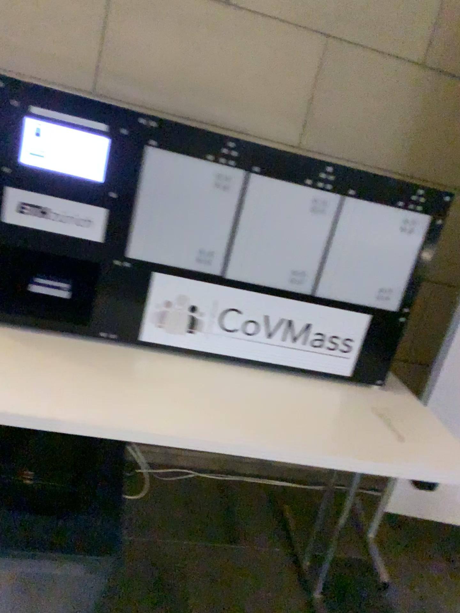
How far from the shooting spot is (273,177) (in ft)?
3.65

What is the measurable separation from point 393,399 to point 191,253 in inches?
25.2

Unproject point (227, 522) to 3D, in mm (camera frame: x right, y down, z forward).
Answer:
(-6, 765, 1744)

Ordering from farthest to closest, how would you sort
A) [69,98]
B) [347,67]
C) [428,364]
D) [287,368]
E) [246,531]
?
[428,364] > [347,67] > [246,531] > [287,368] > [69,98]

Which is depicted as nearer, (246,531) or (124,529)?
(124,529)

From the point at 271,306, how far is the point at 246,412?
281mm

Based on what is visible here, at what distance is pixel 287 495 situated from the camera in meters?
1.96

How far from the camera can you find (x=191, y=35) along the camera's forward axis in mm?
1749

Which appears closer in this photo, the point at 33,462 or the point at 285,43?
the point at 33,462

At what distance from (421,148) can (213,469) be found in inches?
58.9

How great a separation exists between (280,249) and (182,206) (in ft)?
0.81

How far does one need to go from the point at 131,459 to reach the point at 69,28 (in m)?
1.52

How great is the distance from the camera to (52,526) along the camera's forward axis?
3.62ft

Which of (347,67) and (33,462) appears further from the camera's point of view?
(347,67)

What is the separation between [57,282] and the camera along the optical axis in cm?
117

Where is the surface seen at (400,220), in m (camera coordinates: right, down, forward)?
(0.40, -0.19, 1.19)

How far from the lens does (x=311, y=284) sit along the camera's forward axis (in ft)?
3.95

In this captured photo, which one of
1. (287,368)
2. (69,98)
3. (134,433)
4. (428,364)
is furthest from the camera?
(428,364)

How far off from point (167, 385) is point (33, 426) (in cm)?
29

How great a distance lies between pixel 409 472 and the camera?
0.97 metres

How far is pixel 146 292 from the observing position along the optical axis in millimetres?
1147

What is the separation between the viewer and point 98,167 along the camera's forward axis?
1.05 metres

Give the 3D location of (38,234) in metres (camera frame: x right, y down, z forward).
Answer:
(-0.41, -0.14, 1.08)
